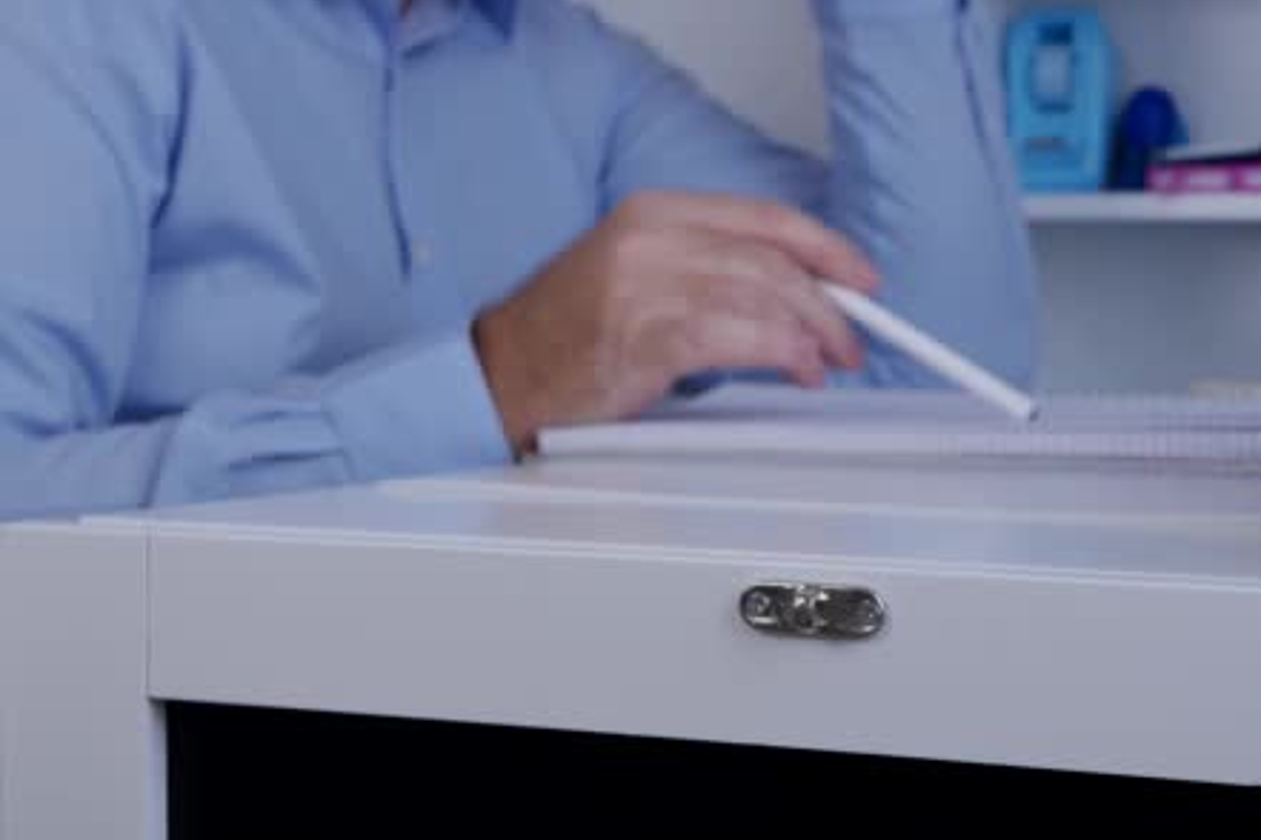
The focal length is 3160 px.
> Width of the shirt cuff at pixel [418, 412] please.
Around 6.1 centimetres across.
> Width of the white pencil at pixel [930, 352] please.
Around 0.9 centimetres across.
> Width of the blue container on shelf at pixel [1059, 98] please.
Around 6.2 centimetres across.
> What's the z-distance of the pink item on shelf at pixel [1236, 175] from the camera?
192.3 centimetres or so.
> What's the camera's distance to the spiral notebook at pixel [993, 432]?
Its depth is about 112.6 centimetres.
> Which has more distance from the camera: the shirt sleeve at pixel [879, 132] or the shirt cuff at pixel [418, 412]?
The shirt sleeve is the more distant one.
